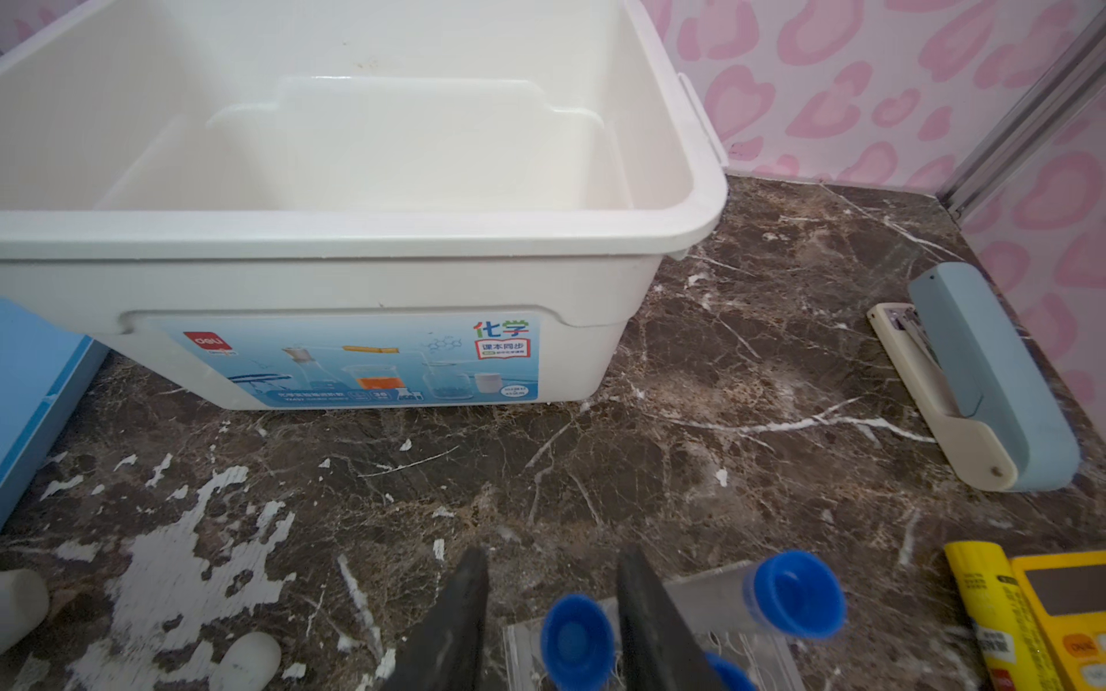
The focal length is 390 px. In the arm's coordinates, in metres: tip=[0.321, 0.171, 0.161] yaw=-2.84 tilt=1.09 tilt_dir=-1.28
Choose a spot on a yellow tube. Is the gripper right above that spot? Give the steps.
Yellow tube: at (1008, 634)
Spot straight below the gripper: (542, 610)
Gap right in the image ≈ 0.245 m
Gap up in the image ≈ -0.014 m
Image right, in the arm's axes = (cos(yaw), sin(yaw)) = (cos(-2.84), sin(-2.84)) = (-0.955, -0.297)
Image up, in the arm's axes = (-sin(yaw), cos(yaw)) = (0.297, -0.955)
Move = gap right · image right + gap up · image up = 0.245 · (-0.955, -0.297) + (-0.014) · (0.297, -0.955) = (-0.238, -0.059) m
Goal = tip + move = (0.321, 0.171) + (-0.238, -0.059) = (0.083, 0.112) m
Distance to move = √((-0.238)² + (-0.059)²) = 0.245 m
Lined up (within 0.02 m)? 0.245 ≥ 0.02, so no
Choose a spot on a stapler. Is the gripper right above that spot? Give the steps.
Stapler: at (969, 372)
Spot straight below the gripper: (542, 610)
Gap right in the image ≈ 0.291 m
Gap up in the image ≈ 0.122 m
Image right, in the arm's axes = (cos(yaw), sin(yaw)) = (cos(-2.84), sin(-2.84)) = (-0.955, -0.297)
Image up, in the arm's axes = (-sin(yaw), cos(yaw)) = (0.297, -0.955)
Move = gap right · image right + gap up · image up = 0.291 · (-0.955, -0.297) + 0.122 · (0.297, -0.955) = (-0.242, -0.203) m
Goal = tip + move = (0.321, 0.171) + (-0.242, -0.203) = (0.079, -0.032) m
Distance to move = √((-0.242)² + (-0.203)²) = 0.316 m
Lined up (within 0.02 m)? 0.316 ≥ 0.02, so no
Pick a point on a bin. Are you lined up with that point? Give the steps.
Bin: at (305, 193)
Spot straight below the gripper: (542, 610)
Gap right in the image ≈ -0.210 m
Gap up in the image ≈ 0.292 m
Image right, in the arm's axes = (cos(yaw), sin(yaw)) = (cos(-2.84), sin(-2.84)) = (-0.955, -0.297)
Image up, in the arm's axes = (-sin(yaw), cos(yaw)) = (0.297, -0.955)
Move = gap right · image right + gap up · image up = -0.210 · (-0.955, -0.297) + 0.292 · (0.297, -0.955) = (0.287, -0.216) m
Goal = tip + move = (0.321, 0.171) + (0.287, -0.216) = (0.608, -0.045) m
Distance to move = √(0.287² + (-0.216)²) = 0.359 m
Lined up (within 0.02 m)? 0.359 ≥ 0.02, so no
